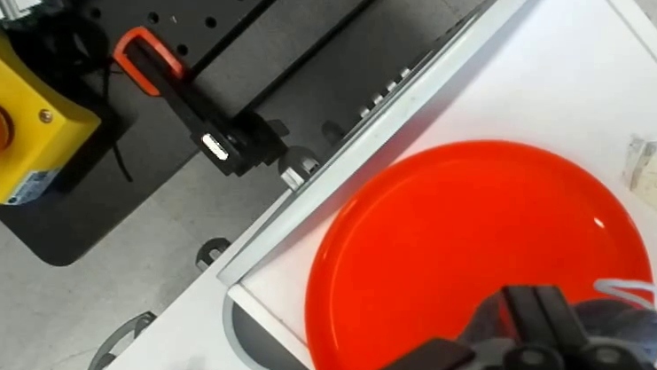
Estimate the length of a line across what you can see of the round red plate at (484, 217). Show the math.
True size: about 16.5 cm
Opposite edges: (306, 299), (609, 191)
Size in the image = sqrt((609 - 306)^2 + (299 - 191)^2) = 322 px
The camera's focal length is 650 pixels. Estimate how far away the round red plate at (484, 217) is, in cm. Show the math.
Depth = focal length * true size / size in the image = 650 * 16.5 / 322 = 33.3 cm
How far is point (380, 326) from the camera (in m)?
0.359
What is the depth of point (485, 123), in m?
0.333
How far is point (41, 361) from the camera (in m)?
1.237
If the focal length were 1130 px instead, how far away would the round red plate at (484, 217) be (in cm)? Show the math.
Depth = focal length * true size / size in the image = 1130 * 16.5 / 322 = 57.9 cm
